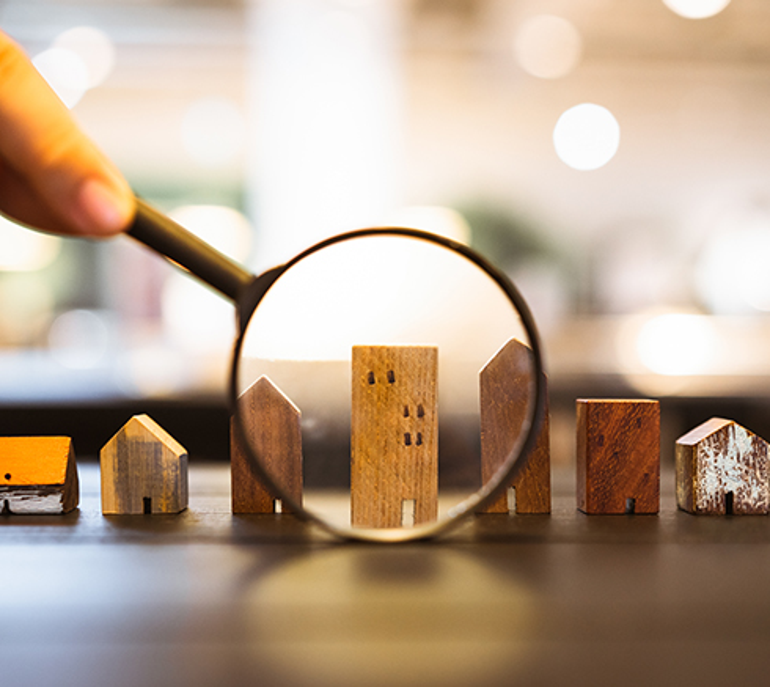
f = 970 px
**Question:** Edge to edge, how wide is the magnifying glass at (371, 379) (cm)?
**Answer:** 8.7 centimeters wide.

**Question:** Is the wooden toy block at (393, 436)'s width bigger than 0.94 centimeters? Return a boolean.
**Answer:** True

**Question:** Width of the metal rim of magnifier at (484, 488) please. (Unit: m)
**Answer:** Maybe 0.080 meters.

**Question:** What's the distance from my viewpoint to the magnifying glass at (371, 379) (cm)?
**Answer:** I'd estimate 25.7 centimeters.

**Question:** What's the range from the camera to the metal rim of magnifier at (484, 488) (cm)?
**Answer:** The metal rim of magnifier at (484, 488) sits about 25.2 centimeters away.

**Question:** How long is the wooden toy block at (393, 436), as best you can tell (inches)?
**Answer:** I'd put the wooden toy block at (393, 436) at 1.9 inches.

